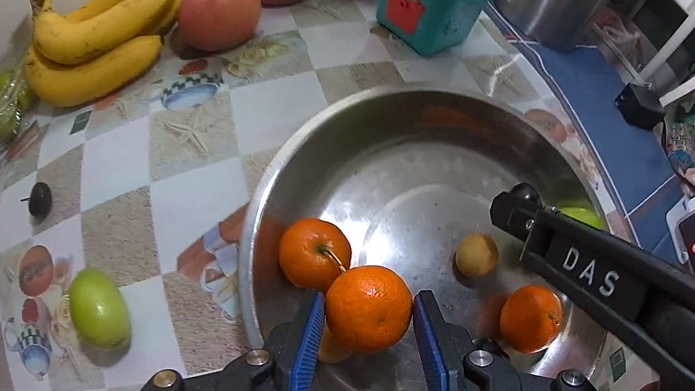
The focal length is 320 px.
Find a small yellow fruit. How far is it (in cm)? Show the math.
Location: (476, 254)
Edges: (470, 234), (481, 276)
Span in pixels = √((481 - 470)² + (276 - 234)²) = 43 px
Actual span ≈ 2.4 cm
Distance from the camera = focal length × actual span / span in pixels = 320 × 2.4 / 43 = 17.9 cm
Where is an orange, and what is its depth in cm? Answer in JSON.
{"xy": [369, 308], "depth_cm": 11.2}
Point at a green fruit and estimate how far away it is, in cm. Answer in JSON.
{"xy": [100, 308], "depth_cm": 11.7}
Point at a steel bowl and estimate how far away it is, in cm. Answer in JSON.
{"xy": [308, 162], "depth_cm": 16.7}
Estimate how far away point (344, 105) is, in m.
0.172
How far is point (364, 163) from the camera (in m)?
0.192
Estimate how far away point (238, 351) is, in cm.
14.9
